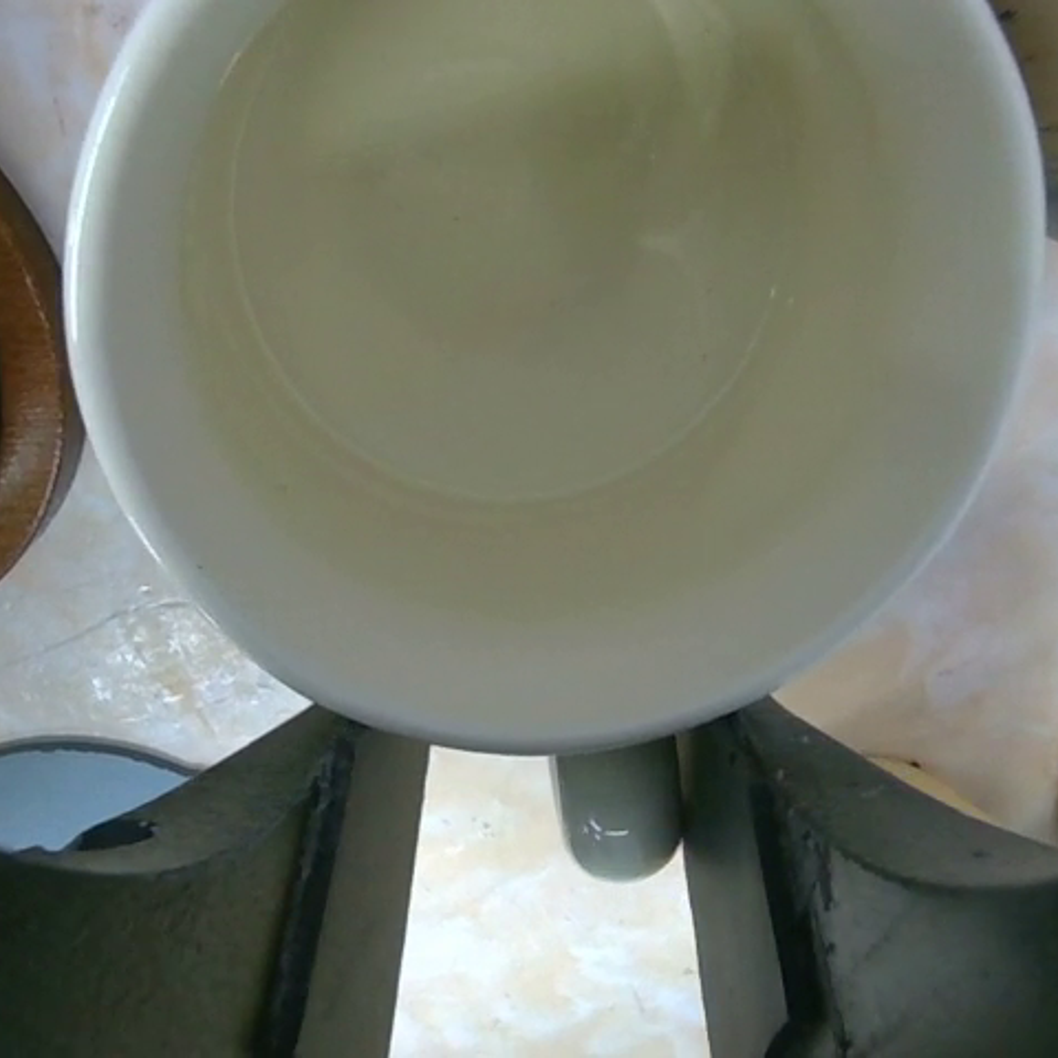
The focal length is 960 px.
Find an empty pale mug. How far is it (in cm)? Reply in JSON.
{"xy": [545, 353], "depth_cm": 12.9}
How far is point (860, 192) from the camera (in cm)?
9.9
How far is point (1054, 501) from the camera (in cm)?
19.7
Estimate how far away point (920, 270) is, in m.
0.093
